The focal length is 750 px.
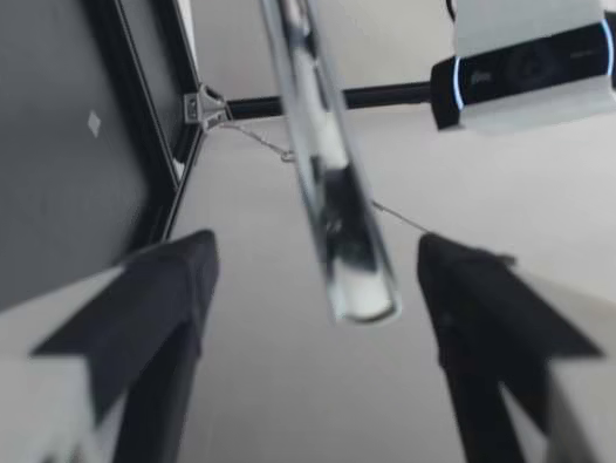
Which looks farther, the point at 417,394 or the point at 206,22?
the point at 206,22

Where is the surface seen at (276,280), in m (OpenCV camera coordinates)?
(-0.031, 0.050, 0.755)

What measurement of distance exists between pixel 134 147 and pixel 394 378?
369 millimetres

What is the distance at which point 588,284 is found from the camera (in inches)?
28.90

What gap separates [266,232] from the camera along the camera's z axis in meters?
0.820

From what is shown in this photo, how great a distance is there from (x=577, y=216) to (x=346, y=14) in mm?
485

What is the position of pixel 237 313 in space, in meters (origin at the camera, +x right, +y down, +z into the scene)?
(-0.069, 0.080, 0.724)

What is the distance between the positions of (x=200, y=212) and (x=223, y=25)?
0.365 m

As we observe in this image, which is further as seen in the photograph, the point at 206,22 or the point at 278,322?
the point at 206,22

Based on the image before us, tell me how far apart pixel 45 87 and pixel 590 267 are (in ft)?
1.769

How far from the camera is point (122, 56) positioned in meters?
0.773

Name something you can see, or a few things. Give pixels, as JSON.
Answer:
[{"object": "shiny fork handle", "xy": [309, 104]}]

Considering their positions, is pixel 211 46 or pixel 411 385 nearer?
pixel 411 385

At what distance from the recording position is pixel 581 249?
775 mm

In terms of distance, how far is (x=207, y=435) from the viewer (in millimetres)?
617

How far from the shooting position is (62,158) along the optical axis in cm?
61.2

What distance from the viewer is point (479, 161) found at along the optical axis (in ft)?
3.027

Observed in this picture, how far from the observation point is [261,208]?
85.7 centimetres
